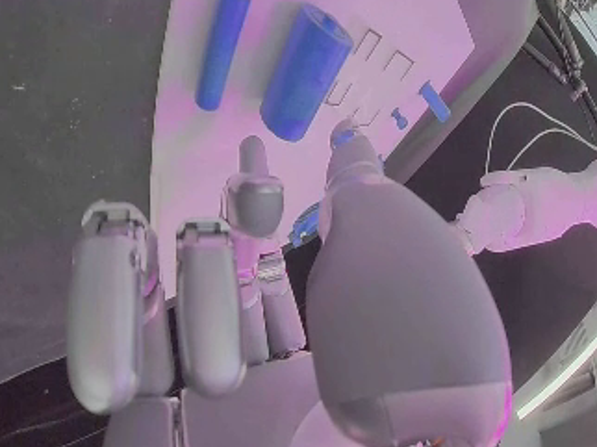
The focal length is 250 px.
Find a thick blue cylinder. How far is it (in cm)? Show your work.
Pixel: (303, 71)
Opposite edges: (277, 62), (330, 88)
Apparent span = sqrt((330 - 277)**2 + (88 - 62)**2) = 59 px
Real span ~ 3.1 cm
Distance = focal length * real span / apparent span = 250 * 3.1 / 59 = 13.1 cm
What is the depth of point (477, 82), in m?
0.462
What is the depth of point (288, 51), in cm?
12.4
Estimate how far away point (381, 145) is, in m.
0.349
